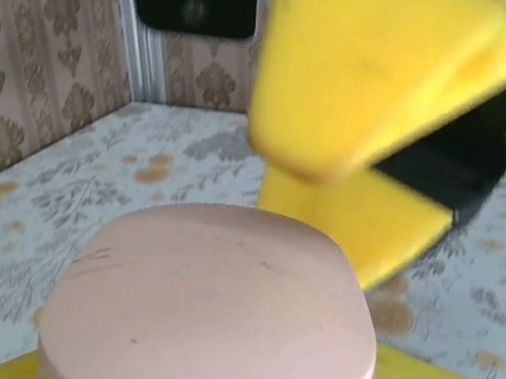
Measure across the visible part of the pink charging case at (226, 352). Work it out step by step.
Actual size: about 3.5 cm
Edge pixels: (39, 352), (375, 352)
Apparent size = 375 - 39 = 336 px
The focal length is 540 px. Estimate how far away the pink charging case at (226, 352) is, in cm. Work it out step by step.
Depth = focal length * actual size / apparent size = 540 * 3.5 / 336 = 5.6 cm
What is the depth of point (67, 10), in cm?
71.3
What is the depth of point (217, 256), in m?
0.07
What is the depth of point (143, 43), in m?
0.83
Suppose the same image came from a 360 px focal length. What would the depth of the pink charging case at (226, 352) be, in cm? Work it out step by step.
Depth = focal length * actual size / apparent size = 360 * 3.5 / 336 = 3.8 cm
